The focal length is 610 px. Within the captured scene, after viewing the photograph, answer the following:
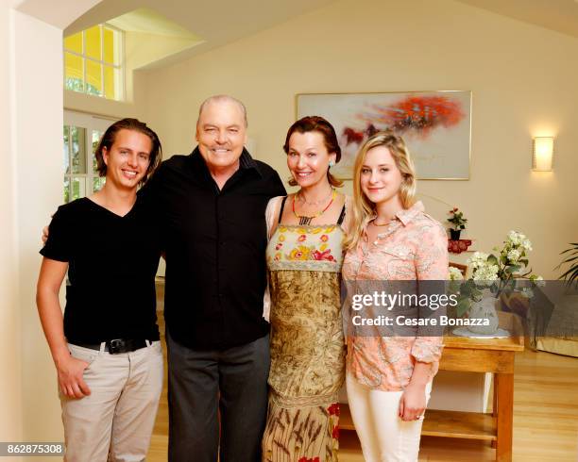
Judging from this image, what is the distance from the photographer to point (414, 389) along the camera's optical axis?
1839mm

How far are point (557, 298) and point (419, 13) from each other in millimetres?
3213

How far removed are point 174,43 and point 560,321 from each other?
15.6 ft

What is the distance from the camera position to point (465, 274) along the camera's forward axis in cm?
475

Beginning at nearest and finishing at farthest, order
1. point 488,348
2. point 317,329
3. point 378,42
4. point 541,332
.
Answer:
point 317,329 < point 488,348 < point 541,332 < point 378,42

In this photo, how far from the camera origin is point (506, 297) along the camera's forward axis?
317cm

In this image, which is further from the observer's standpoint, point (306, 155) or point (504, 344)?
point (504, 344)

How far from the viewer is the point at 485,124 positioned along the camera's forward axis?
6.34 meters

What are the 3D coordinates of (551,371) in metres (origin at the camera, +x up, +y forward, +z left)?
(-1.10, 4.71, -2.03)

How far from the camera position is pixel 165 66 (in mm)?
6832

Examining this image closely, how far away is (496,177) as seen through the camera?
250 inches

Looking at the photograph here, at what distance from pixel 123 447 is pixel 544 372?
3.72 m

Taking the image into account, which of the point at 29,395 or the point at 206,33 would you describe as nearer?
the point at 29,395

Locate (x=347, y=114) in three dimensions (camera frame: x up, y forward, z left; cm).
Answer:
(126, 655, -63)

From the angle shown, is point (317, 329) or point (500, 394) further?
point (500, 394)

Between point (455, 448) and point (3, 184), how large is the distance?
8.49 feet

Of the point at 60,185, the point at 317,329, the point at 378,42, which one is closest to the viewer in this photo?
the point at 317,329

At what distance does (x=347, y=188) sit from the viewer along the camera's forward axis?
6.68 meters

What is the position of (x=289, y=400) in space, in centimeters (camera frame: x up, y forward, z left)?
(-57, 203, 0)

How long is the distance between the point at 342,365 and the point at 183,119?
530 centimetres

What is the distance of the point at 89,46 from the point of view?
5.92 m

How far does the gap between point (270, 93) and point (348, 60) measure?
915 millimetres

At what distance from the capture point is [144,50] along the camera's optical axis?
6.57m
